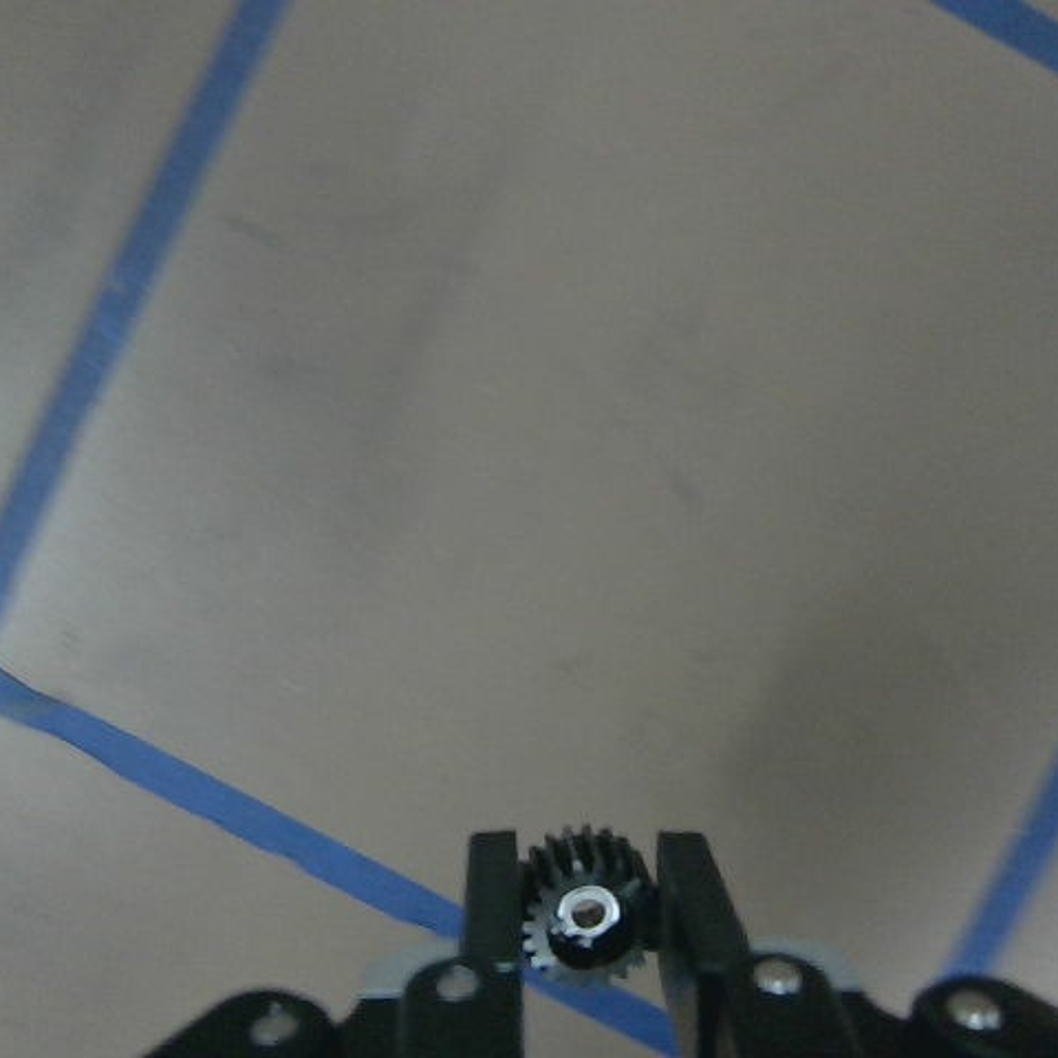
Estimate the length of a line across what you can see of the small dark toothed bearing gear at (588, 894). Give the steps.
Actual span ≈ 2.2 cm
Endpoints: (583, 984), (592, 832)
Span in the image = √((592 - 583)² + (984 - 832)²) = 152 px
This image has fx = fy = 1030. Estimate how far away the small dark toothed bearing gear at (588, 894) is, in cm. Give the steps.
Distance = focal length · actual span / span in the image = 1030 · 2.2 / 152 = 14.9 cm
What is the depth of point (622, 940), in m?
0.138
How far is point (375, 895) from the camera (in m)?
0.241
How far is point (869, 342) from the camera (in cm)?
22.9
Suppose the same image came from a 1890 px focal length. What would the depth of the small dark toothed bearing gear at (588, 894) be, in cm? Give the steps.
Distance = focal length · actual span / span in the image = 1890 · 2.2 / 152 = 27.4 cm
